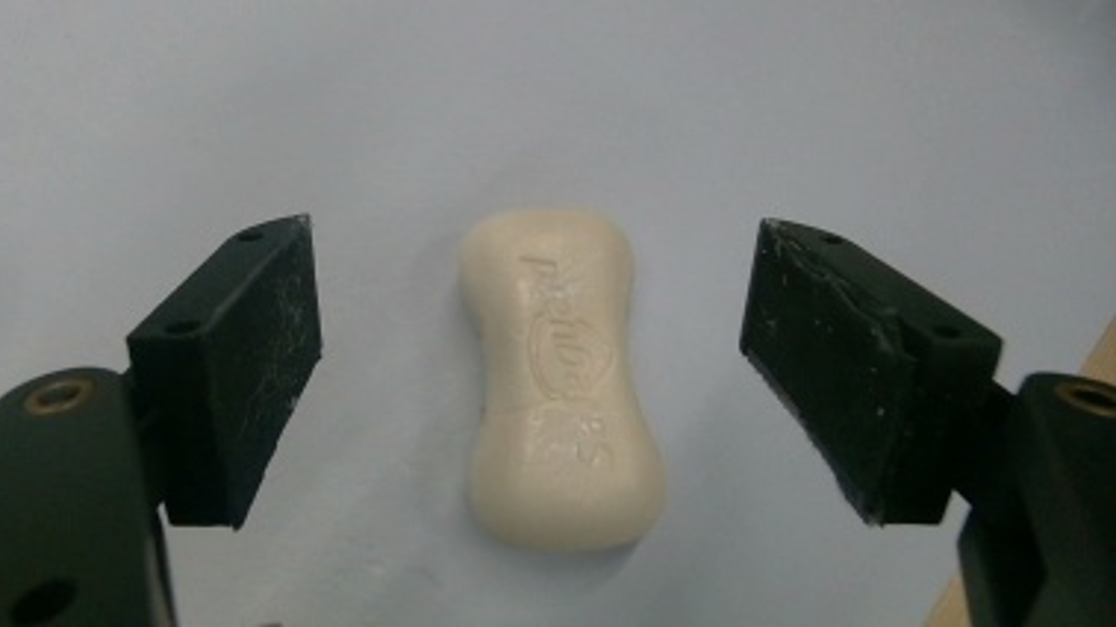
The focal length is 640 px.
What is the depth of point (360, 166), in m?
0.214
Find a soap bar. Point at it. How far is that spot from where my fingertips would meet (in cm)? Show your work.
Where the fingertips would meet: pixel (520, 246), depth: about 10.8 cm
Soap bar: pixel (563, 375), depth: about 16.3 cm
Ahead = object depth - fingertip depth = 16.3 - 10.8 = 5.5 cm
Right of the fingertips: about 1.4 cm
Down from the fingertips: about 3.0 cm
Total distance = sqrt(ahead^2 + right^2 + down^2) = sqrt(5.5^2 + 1.4^2 + 3.0^2) = 6.4 cm
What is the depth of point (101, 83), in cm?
21.7
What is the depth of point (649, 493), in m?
0.158
